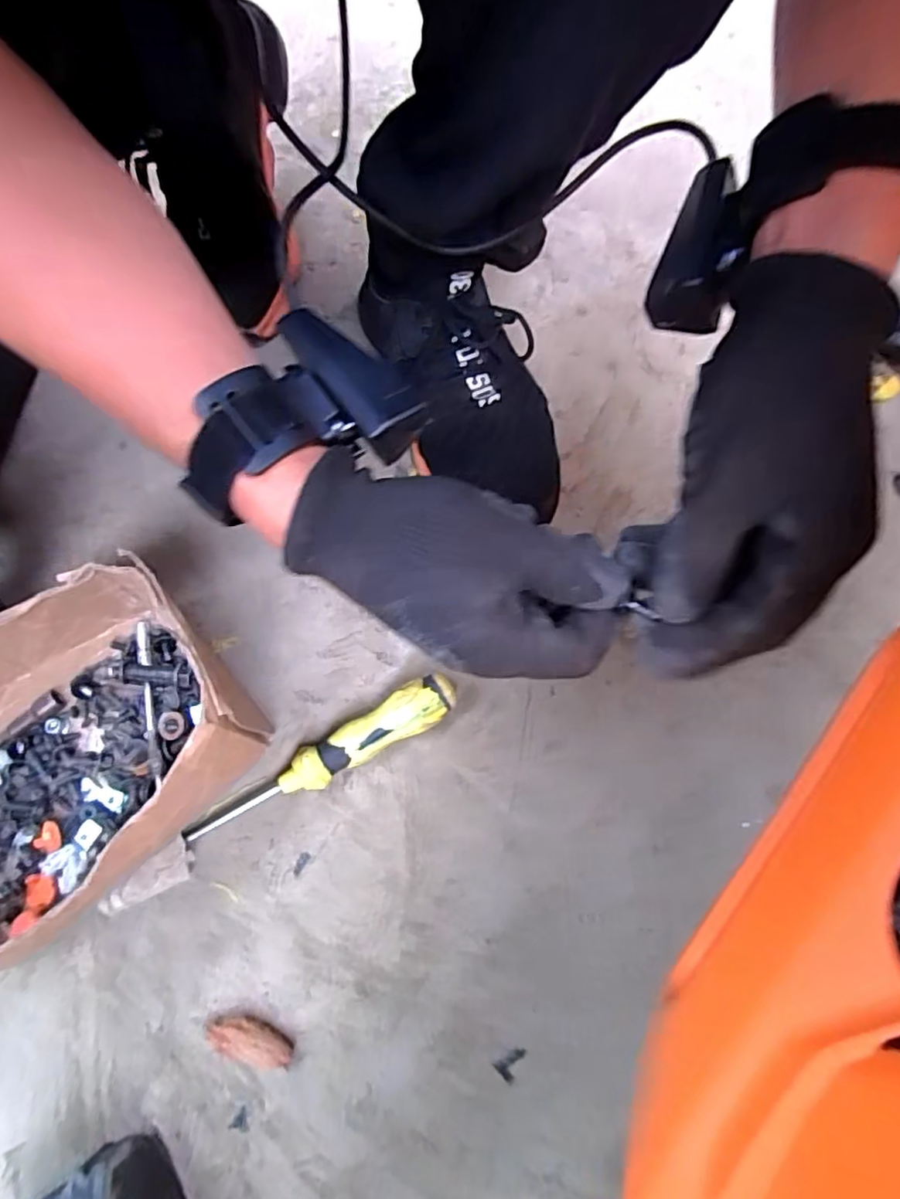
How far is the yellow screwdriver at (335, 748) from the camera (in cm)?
38.1
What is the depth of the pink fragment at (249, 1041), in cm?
33.5
